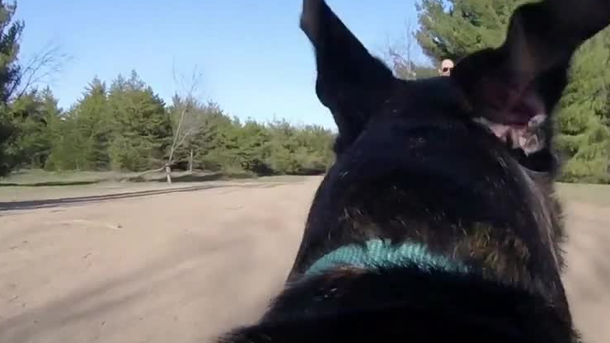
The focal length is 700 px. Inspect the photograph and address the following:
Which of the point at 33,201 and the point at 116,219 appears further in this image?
the point at 33,201

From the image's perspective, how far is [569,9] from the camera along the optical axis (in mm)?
1409

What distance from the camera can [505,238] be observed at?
127cm

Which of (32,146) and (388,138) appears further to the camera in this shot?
(32,146)

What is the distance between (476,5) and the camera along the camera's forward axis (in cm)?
2636

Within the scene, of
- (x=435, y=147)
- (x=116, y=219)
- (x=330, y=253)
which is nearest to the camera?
(x=330, y=253)

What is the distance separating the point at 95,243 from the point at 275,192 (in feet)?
33.6

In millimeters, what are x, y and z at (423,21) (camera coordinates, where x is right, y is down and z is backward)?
(5197, -6613, -30409)

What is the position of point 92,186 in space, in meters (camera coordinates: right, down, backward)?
(-9.12, 0.64, -31.62)

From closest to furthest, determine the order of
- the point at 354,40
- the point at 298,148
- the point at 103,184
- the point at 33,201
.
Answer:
the point at 354,40 < the point at 33,201 < the point at 103,184 < the point at 298,148

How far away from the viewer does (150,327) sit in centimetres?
726

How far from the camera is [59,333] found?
22.3 ft

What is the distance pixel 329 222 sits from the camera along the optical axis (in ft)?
4.42

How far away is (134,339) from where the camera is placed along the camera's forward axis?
6.91 m

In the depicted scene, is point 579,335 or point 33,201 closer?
point 579,335

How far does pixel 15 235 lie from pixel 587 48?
25.8 metres

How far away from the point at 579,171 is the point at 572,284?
87.1 feet

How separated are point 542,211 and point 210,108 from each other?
4676 cm

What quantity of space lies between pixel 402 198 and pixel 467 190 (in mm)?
154

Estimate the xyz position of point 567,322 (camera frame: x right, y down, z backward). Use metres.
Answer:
(0.50, 0.29, -1.31)

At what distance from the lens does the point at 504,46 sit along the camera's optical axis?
1.57m

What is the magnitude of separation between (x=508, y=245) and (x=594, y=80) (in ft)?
108

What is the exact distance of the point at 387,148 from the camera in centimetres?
144
